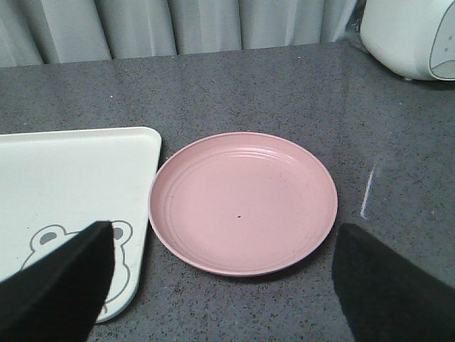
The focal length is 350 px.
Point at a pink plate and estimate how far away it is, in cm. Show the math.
Location: (242, 203)
Opposite edges: (149, 204), (336, 204)
Apparent span = 336 - 149 = 187 px
Physical span ≈ 19.0 cm
Distance from the camera = focal length · physical span / apparent span = 350 · 19.0 / 187 = 35.6 cm
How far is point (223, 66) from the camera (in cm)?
64.6
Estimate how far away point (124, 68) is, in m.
0.660
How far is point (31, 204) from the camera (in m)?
0.404
